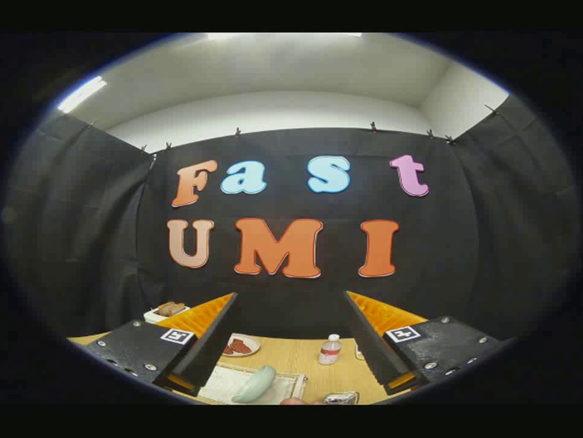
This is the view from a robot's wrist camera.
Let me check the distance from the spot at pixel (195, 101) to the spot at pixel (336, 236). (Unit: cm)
That's roughly 168.9cm.

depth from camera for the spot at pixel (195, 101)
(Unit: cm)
I'd say 128.3cm.

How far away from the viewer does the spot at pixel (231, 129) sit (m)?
It's about 1.141m away.

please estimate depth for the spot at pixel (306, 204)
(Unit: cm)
Its depth is about 78.5cm.

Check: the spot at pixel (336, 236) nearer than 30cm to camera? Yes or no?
No

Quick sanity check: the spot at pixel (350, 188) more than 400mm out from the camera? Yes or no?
Yes

